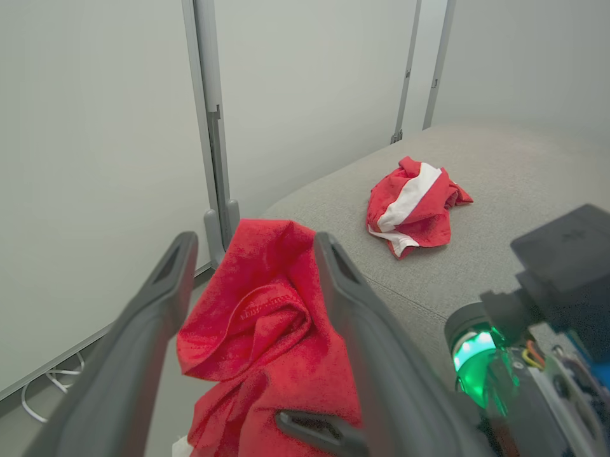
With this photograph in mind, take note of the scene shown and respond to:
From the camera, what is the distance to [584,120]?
1.161m

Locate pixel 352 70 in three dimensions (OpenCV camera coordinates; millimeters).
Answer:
(166, -552, 1084)

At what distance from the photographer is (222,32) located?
25.47 inches

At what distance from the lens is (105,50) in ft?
1.578

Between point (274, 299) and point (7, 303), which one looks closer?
point (274, 299)

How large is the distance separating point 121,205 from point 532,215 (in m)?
0.748

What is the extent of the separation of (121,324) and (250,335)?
0.103 metres

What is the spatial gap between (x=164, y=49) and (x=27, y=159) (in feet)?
1.057

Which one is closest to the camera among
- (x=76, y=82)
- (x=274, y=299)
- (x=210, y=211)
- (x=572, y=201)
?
(x=274, y=299)

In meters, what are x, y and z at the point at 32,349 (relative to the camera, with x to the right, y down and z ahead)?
(-0.534, 0.241, 0.539)

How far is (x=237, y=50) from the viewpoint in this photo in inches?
27.28

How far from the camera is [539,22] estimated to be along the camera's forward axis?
43.12 inches

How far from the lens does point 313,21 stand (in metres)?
0.848

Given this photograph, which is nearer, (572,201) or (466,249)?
(466,249)

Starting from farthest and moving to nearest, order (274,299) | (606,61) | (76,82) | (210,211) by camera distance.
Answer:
(606,61) > (210,211) > (76,82) > (274,299)

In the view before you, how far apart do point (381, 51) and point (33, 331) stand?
135.8cm

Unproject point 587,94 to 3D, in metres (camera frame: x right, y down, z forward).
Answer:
(0.964, -0.460, 1.120)

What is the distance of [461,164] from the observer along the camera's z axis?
0.730 m

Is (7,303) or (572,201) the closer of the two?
(7,303)

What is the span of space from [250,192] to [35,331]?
600mm

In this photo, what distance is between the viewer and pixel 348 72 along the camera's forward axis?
3.496 ft

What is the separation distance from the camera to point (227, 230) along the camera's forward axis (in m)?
0.873

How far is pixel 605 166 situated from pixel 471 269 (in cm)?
64.3
